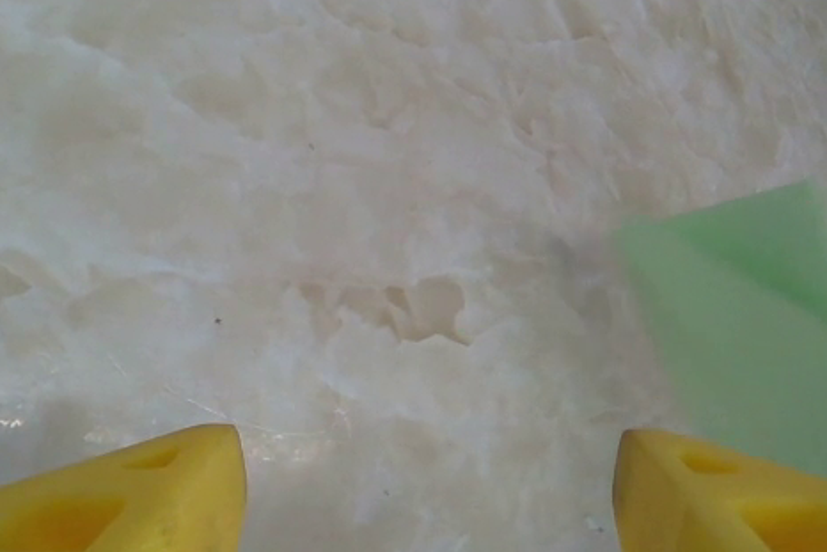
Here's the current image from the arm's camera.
Which direction and how far sideways to align the fingertips with the green paper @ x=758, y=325? A rough figure will do.

5 inches right

how far forward along the approach axis is the green paper relative to the finger tips
A rough figure will do.

6 inches

